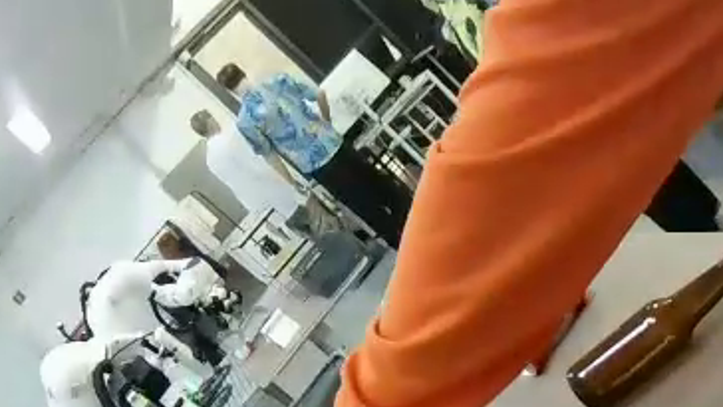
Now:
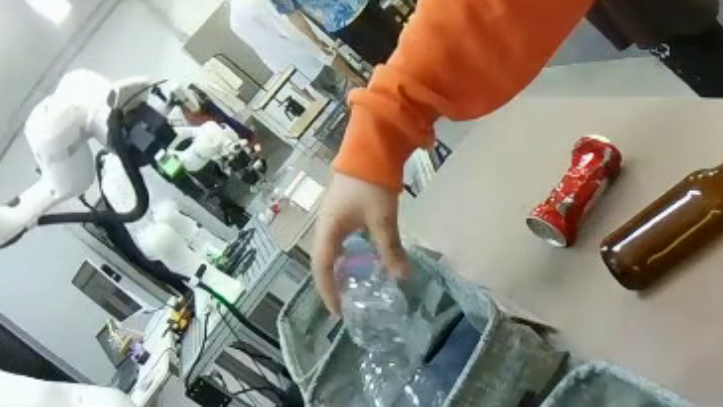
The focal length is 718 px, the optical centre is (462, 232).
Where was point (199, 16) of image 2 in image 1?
[176, 154]
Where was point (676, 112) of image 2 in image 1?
[639, 247]
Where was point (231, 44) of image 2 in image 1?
[207, 182]
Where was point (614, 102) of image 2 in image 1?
hidden
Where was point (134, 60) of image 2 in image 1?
[111, 193]
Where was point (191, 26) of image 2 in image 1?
[168, 163]
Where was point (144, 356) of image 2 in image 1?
out of view
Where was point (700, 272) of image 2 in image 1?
[659, 393]
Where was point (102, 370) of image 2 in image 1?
out of view
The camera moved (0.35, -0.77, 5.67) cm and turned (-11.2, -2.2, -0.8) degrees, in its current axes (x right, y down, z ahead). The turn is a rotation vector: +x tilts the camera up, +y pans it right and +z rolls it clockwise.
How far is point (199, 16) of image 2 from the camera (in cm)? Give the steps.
Same point in image 1: (176, 154)
Lens distortion: too large to triangulate
Estimated depth ≈ 523.6 cm
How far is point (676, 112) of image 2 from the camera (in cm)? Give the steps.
Same point in image 1: (639, 247)
Lens distortion: too large to triangulate
Estimated depth ≈ 76.3 cm
